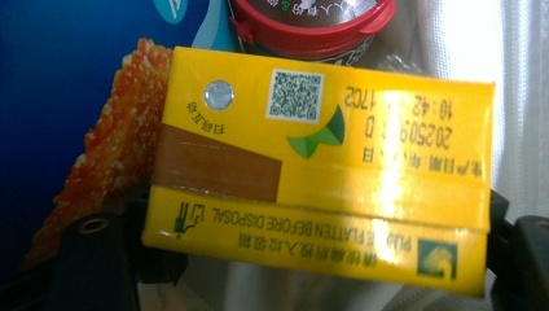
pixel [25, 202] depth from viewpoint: 0.052m.
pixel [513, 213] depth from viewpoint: 0.148m.
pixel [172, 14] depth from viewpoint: 0.071m.
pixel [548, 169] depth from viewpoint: 0.150m.
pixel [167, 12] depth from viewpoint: 0.069m.
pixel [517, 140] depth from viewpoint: 0.151m.
